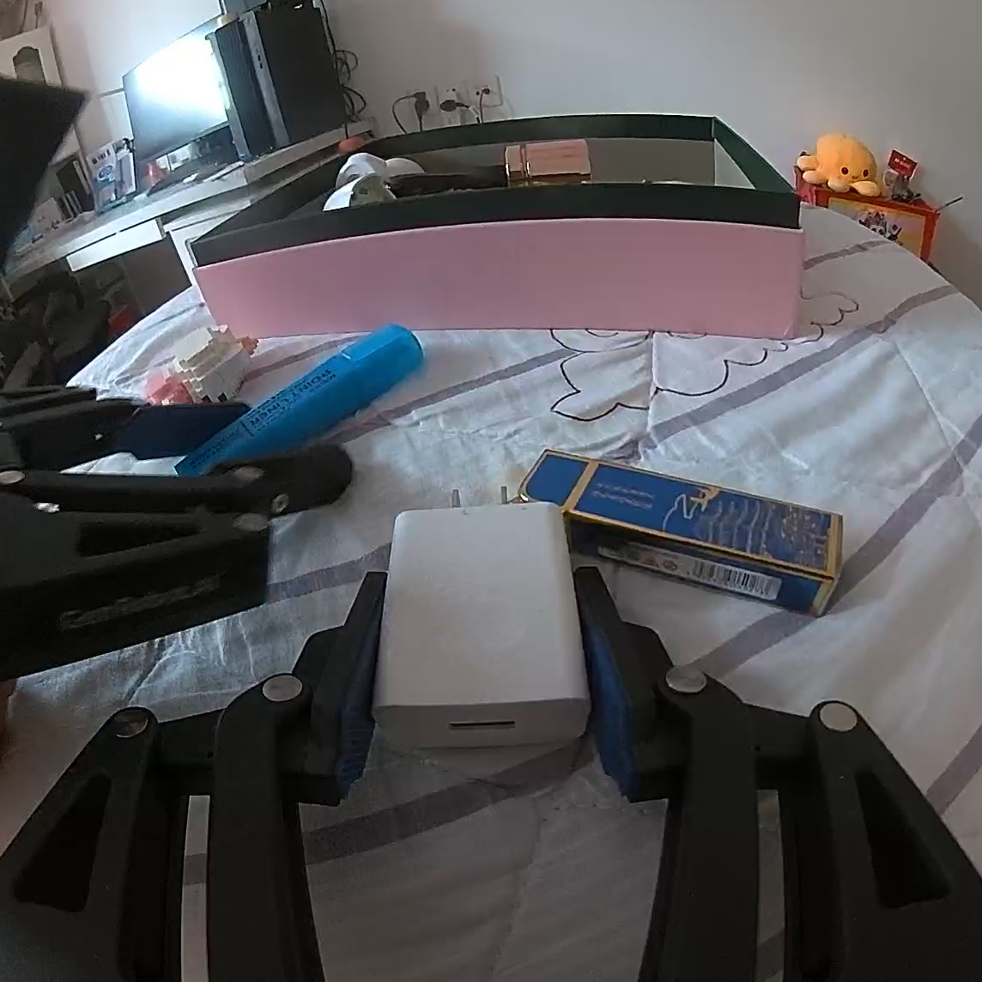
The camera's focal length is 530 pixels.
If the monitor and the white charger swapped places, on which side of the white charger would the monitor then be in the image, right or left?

right

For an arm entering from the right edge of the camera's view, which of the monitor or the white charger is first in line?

the white charger

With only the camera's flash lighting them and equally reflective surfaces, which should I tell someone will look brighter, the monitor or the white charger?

the white charger

